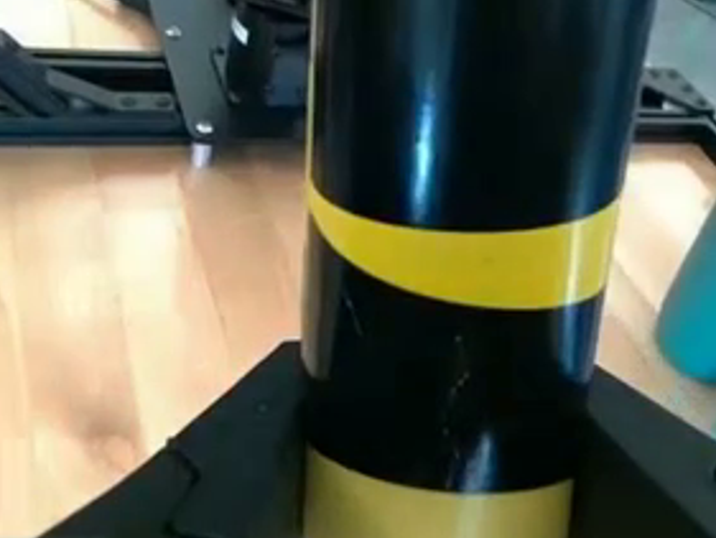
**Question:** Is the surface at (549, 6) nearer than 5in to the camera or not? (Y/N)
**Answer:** Y

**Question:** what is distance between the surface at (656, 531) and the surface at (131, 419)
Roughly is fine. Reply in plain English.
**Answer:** Estimated: 13in.

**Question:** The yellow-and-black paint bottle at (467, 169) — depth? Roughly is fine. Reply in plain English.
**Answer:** The camera is 3in from the yellow-and-black paint bottle at (467, 169).

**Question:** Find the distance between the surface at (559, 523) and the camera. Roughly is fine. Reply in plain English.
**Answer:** The depth is 4in.

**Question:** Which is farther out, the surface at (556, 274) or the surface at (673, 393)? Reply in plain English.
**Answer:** It's the surface at (673, 393).

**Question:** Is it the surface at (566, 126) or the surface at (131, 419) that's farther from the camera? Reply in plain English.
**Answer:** the surface at (131, 419)

